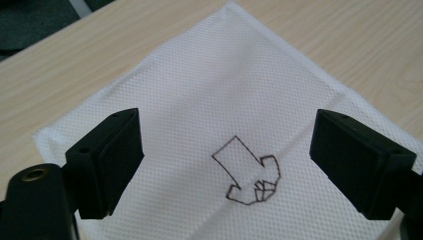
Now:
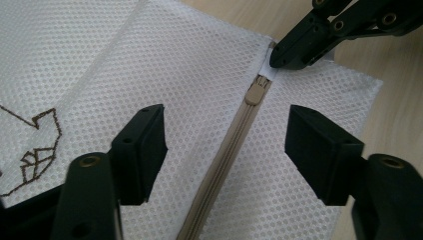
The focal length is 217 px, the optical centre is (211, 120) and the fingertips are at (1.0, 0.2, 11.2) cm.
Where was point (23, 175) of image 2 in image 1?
[256, 195]
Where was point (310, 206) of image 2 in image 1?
out of view
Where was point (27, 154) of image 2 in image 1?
[258, 181]
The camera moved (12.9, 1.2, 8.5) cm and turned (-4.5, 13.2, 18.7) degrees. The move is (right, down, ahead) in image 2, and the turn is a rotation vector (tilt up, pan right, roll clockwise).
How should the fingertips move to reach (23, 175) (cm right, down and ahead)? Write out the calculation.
In image 1: (256, 195)
Lens distortion: small
Without the rotation = (256, 195) rotated by (4.5, -13.2, -18.7) degrees = (224, 165)
Shift in x = 224 - 23 = 201 px
Pixels from centre = 224 - 211 = 13 px
Depth = (focal length · move right - pixels from centre · move ahead) / shift = (217 · 12.9 - 13 · 8.5) / 201 = (2799.3 - 110.5) / 201 = 2688.8 / 201 = 13.4 cm
Right of the camera = (x - centre x) · depth / focal length = (23 - 211) · 13.4 / 217 = -11.6 cm
Down from the camera = (y - centre y) · depth / focal length = (175 - 120) · 13.4 / 217 = 3.4 cm
Offset = (right, down, depth) - fingertips = (-11.6, 3.4, 13.4) - (1.0, 0.2, 11.2) = (-12.6, 3.2, 2.2) cm
Between the fingers? no
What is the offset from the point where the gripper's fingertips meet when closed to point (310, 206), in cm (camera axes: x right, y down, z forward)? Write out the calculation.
In image 1: out of view, so can't triangulate
Estimated depth ≈ 14.0 cm
Right of the camera = (x - centre x) · depth / focal length = (310 - 211) · 14.0 / 217 = 6.4 cm
Down from the camera = (y - centre y) · depth / focal length = (206 - 120) · 14.0 / 217 = 5.5 cm
Offset = (right, down, depth) - fingertips = (6.4, 5.5, 14.0) - (1.0, 0.2, 11.2) = (5.4, 5.3, 2.8) cm
Between the fingers? no
